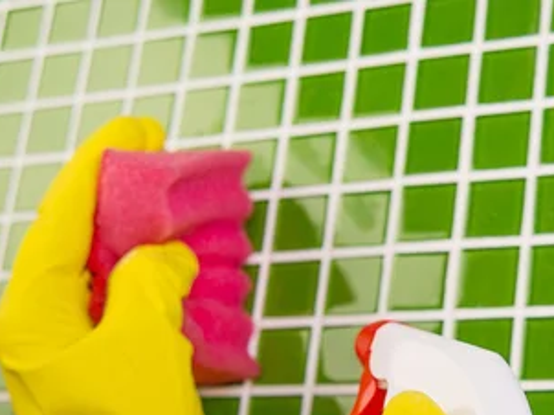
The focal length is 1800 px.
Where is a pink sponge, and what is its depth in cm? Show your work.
Location: (195, 223)
Opposite edges: (144, 153), (244, 379)
Apparent size = √((244 - 144)² + (379 - 153)²) = 247 px
True size ≈ 8.5 cm
Distance = focal length × true size / apparent size = 1800 × 8.5 / 247 = 61.9 cm
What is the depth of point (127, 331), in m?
0.586
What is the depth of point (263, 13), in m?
0.688
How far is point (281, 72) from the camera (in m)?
0.678
